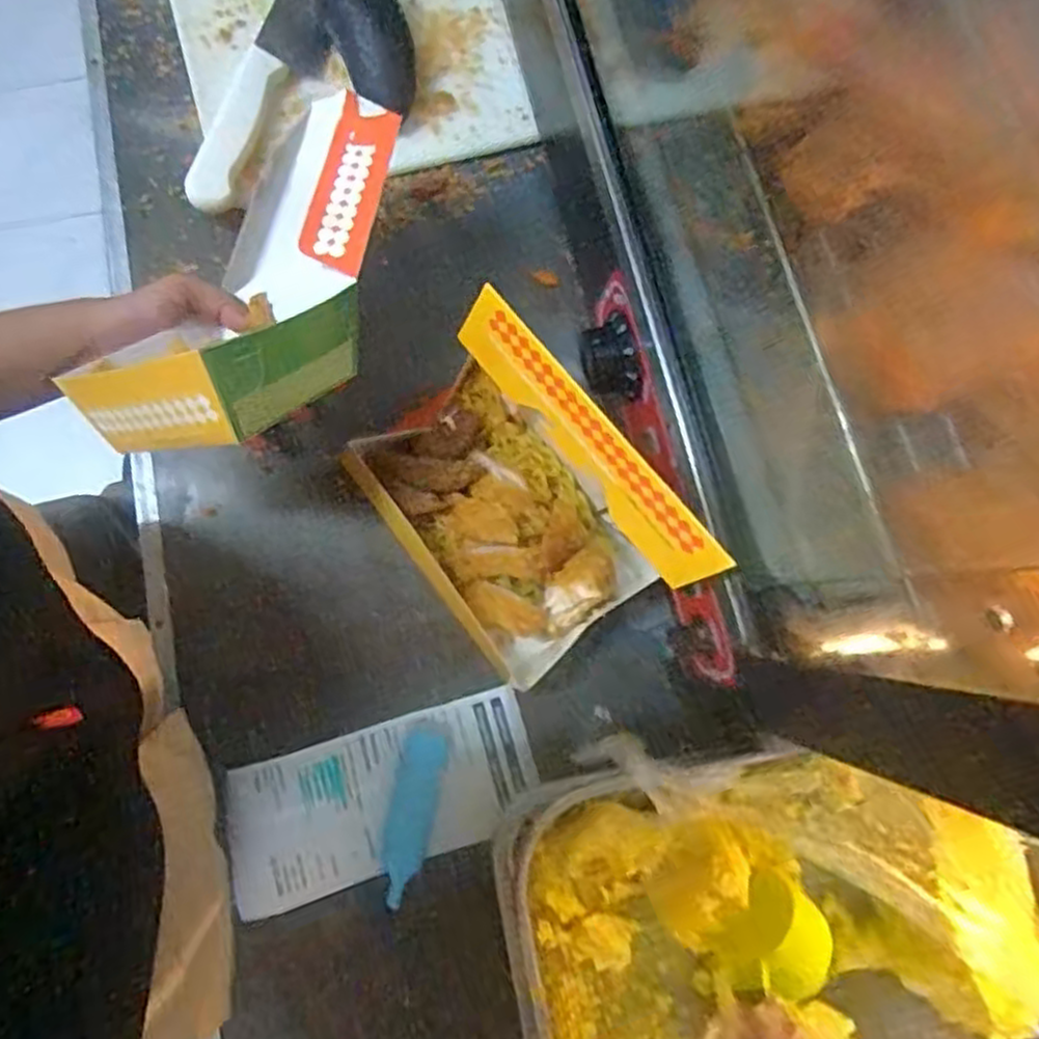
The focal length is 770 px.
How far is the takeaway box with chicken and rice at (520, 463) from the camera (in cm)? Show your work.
Endpoints: (484, 286), (733, 571)
Physical size: about 21.1 cm
Apparent size = sqrt((733 - 484)^2 + (571 - 286)^2) = 378 px
Distance = focal length * physical size / apparent size = 770 * 21.1 / 378 = 43.0 cm
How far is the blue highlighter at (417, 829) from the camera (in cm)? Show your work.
Endpoints: (431, 724), (389, 911)
Physical size: about 11.4 cm
Apparent size = sqrt((431 - 389)^2 + (911 - 724)^2) = 192 px
Distance = focal length * physical size / apparent size = 770 * 11.4 / 192 = 45.7 cm
